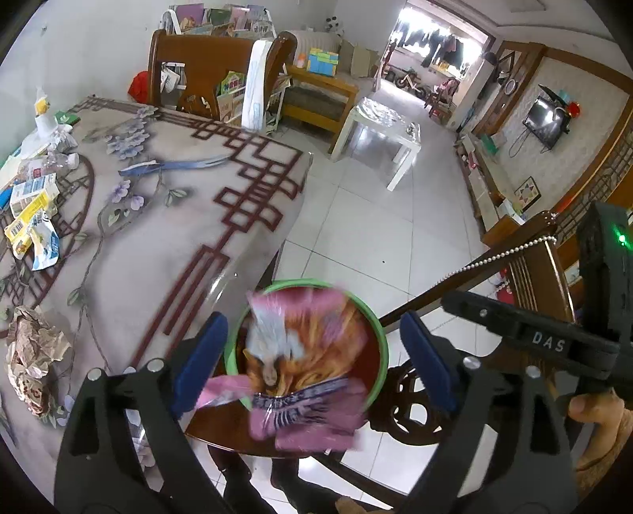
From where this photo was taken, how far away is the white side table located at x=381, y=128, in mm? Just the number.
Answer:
1458
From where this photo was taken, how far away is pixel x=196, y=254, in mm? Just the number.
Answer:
280
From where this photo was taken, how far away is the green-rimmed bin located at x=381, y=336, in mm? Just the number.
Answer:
363
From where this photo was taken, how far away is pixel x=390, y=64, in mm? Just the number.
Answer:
4114
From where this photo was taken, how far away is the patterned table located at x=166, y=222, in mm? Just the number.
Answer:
293
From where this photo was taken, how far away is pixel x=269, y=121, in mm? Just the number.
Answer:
1655
